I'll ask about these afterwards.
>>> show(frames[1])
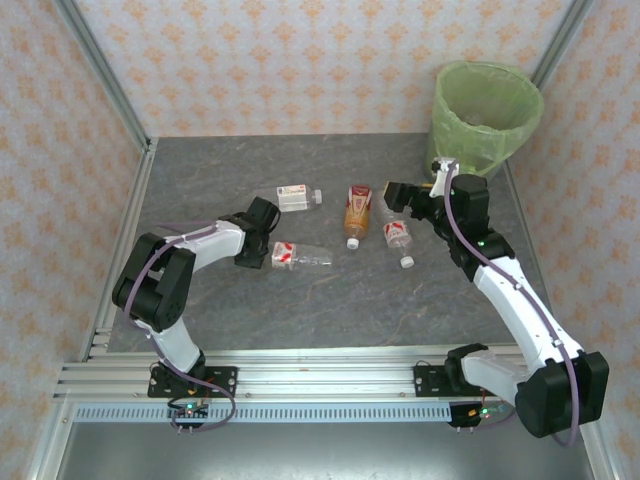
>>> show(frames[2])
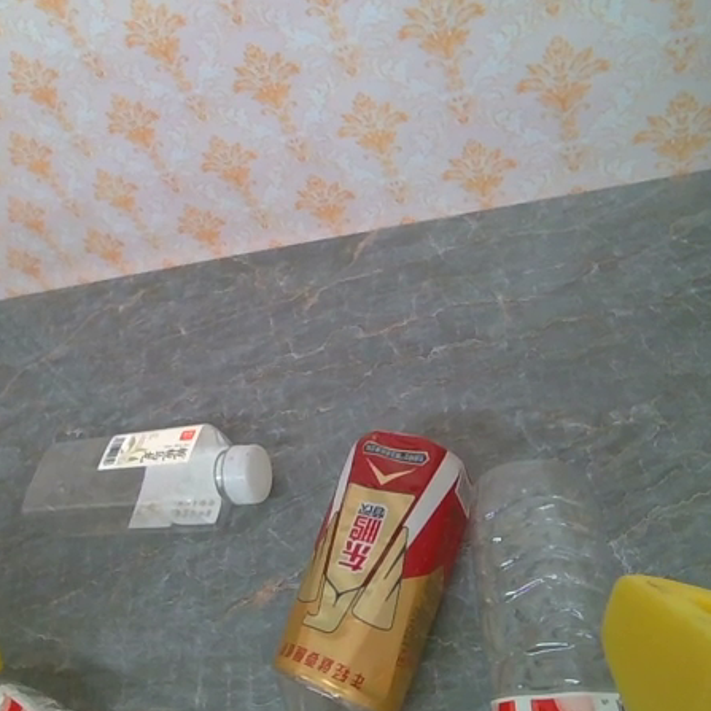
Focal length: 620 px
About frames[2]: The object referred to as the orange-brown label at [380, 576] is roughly 13.4cm long.
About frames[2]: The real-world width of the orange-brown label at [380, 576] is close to 6.9cm.
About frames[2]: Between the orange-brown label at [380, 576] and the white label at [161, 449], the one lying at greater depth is the white label.
